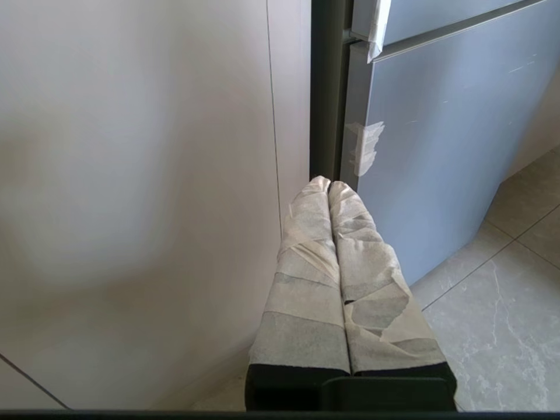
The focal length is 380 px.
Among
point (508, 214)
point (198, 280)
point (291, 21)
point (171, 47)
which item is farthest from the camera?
point (508, 214)

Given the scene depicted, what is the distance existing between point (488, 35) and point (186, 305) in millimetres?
690

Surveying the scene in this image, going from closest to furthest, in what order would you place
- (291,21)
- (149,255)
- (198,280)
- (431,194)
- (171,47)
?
(171,47)
(291,21)
(149,255)
(198,280)
(431,194)

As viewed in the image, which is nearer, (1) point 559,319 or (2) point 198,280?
(2) point 198,280

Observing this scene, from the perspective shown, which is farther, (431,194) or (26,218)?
(431,194)

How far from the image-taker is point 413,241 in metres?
0.934

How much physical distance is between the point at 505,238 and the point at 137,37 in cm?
130.2

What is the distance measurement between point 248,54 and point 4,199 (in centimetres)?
31.9

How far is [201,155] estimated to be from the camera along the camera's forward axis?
0.532 meters

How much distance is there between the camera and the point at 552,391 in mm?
932

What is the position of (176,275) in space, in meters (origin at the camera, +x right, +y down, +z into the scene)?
(-0.172, 0.107, 0.644)

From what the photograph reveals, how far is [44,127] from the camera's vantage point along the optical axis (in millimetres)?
401

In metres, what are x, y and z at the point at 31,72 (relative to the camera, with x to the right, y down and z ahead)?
(-0.231, -0.128, 0.367)

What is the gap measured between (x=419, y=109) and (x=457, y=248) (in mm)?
717

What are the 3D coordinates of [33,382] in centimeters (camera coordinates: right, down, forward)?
(-38.0, 26.7, 60.4)

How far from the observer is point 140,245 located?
0.564 m

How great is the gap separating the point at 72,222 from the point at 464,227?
1.012 meters

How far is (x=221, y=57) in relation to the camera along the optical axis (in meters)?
0.465

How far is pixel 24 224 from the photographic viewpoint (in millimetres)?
450

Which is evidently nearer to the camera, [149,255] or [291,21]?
[291,21]

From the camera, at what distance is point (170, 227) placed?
1.890 ft

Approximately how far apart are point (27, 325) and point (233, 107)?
1.331ft

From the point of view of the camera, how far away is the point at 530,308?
43.24 inches
